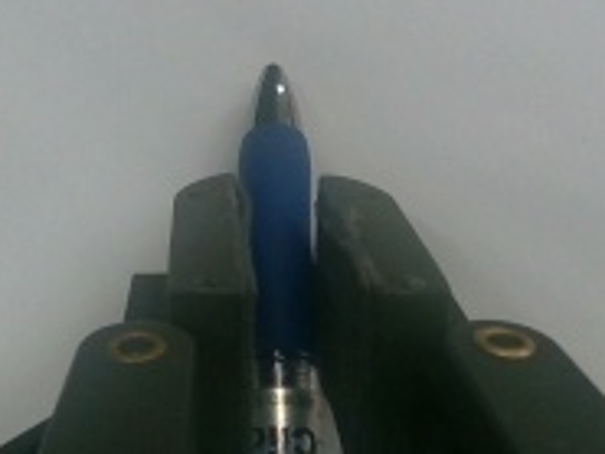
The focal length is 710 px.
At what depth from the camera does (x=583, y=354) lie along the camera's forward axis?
0.112 meters

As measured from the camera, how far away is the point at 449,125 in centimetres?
13.2

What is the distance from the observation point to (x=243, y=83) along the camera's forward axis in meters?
0.131

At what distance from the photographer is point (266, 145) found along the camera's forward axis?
0.325 ft

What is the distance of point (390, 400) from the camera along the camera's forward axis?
2.97 inches

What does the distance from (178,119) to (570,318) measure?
0.238ft

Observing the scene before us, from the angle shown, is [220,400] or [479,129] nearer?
[220,400]

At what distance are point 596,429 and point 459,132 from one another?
0.253ft

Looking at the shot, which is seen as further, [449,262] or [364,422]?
[449,262]

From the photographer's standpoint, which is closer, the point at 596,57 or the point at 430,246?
the point at 430,246

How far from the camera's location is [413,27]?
0.470 ft

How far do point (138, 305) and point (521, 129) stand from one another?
8.2 centimetres

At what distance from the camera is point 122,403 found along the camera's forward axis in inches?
2.39

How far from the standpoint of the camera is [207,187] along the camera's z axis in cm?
9.3

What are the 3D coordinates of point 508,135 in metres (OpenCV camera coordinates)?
(0.036, -0.016, 0.132)

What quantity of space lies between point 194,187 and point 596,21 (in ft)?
0.325

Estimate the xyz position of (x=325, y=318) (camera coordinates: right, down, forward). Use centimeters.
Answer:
(0.3, 1.1, 8.6)

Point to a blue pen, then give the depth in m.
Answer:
[279,181], 0.096 m
